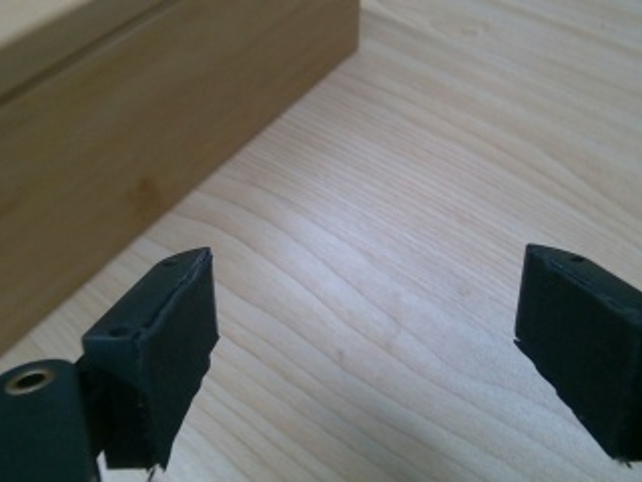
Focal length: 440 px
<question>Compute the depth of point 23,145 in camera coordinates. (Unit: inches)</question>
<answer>About 4.9 in</answer>
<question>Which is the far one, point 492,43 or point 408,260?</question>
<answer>Point 492,43</answer>
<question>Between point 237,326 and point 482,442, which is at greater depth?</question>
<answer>Point 237,326</answer>
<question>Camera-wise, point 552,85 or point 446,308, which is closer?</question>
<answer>Point 446,308</answer>
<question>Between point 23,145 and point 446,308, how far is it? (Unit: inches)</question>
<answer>About 5.7 in</answer>
